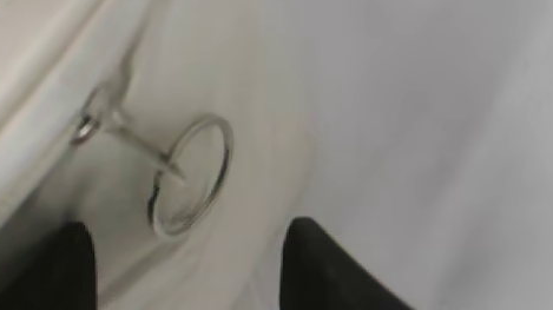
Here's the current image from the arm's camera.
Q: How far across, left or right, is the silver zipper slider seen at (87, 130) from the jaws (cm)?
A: left 1.8
